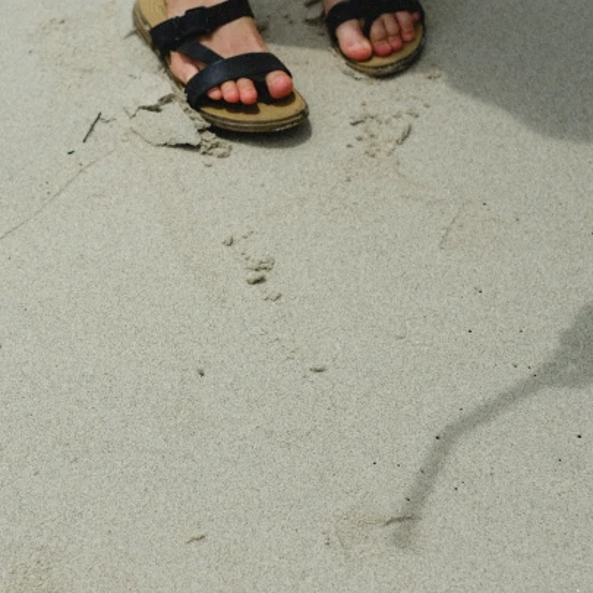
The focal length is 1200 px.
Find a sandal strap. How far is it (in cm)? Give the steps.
Position in the image: (196, 22)
Edges: (151, 41), (248, 3)
Apparent span = √((248 − 151)² + (41 − 3)²) = 104 px
Physical span ≈ 10.5 cm
Distance from the camera = focal length × physical span ÷ apparent span = 1200 × 10.5 ÷ 104 = 121.2 cm
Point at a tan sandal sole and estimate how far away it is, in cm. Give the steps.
Position in the image: (214, 110)
Edges: (133, 13), (287, 129)
Apparent span = √((287 − 133)² + (129 − 13)²) = 193 px
Physical span ≈ 18.9 cm
Distance from the camera = focal length × physical span ÷ apparent span = 1200 × 18.9 ÷ 193 = 117.5 cm
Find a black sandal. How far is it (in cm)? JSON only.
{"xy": [217, 65], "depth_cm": 118.0}
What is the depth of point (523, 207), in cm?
114.6
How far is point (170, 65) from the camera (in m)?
1.23
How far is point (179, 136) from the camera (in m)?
1.18
